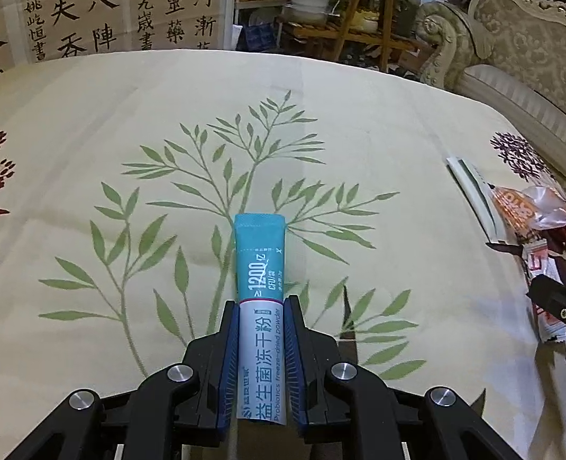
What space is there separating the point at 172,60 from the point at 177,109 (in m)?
0.13

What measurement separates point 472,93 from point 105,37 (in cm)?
152.0

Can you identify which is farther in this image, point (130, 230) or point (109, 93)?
point (109, 93)

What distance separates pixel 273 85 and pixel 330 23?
1.00m

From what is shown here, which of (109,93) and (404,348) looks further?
(109,93)

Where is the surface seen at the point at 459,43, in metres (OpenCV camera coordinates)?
(0.871, -0.891, 1.206)

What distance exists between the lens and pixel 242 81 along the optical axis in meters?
0.29

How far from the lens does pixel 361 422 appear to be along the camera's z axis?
6.0 cm

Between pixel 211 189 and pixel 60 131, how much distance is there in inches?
5.96

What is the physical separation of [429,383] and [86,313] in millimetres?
159

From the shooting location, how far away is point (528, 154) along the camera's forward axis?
303 millimetres

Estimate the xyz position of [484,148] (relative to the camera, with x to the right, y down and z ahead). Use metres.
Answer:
(0.213, -0.085, 0.287)

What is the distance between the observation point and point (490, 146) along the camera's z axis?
294 millimetres

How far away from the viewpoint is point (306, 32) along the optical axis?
1.00 m

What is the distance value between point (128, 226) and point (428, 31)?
1708 mm

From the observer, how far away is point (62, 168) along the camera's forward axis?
0.18 meters

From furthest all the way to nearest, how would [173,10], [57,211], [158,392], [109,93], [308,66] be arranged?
[173,10], [308,66], [109,93], [57,211], [158,392]

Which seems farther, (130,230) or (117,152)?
(117,152)

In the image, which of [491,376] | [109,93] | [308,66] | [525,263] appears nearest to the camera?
[491,376]

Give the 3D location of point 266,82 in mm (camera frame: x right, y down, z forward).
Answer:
(-14, -147, 300)

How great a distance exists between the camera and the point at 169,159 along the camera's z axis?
0.655 ft

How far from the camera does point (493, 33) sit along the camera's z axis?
145.1cm

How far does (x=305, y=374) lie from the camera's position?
0.256ft
